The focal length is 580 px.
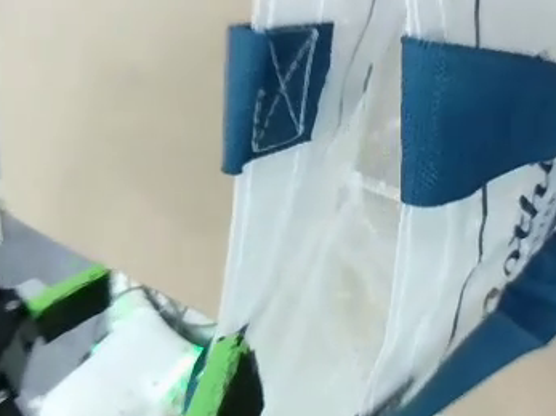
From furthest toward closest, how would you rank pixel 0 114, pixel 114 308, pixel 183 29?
pixel 114 308
pixel 0 114
pixel 183 29

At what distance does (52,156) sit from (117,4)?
227mm

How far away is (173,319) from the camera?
2.891ft

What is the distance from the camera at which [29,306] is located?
0.215 m

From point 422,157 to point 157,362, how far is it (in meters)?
0.809

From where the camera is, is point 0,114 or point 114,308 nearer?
point 0,114

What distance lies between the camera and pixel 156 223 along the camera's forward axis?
617 mm

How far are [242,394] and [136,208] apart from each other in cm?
51.6

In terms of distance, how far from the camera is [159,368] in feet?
2.831

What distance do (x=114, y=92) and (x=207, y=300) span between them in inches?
9.46

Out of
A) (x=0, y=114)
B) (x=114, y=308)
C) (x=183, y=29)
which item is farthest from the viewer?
(x=114, y=308)

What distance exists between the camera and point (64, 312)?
0.737 feet

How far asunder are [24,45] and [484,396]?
625mm

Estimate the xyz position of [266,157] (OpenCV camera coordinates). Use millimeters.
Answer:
(-3, -14, 157)

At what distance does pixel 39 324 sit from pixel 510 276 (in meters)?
0.191

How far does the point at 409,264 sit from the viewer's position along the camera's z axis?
148 millimetres

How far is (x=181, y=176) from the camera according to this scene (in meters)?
0.569

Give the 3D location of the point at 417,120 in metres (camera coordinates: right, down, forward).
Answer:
(0.031, -0.019, 0.125)

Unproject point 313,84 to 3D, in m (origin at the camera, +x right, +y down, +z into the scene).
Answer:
(0.009, -0.034, 0.157)

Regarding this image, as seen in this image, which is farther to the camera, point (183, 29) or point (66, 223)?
point (66, 223)

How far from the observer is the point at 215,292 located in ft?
2.003

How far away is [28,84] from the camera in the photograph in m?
0.649
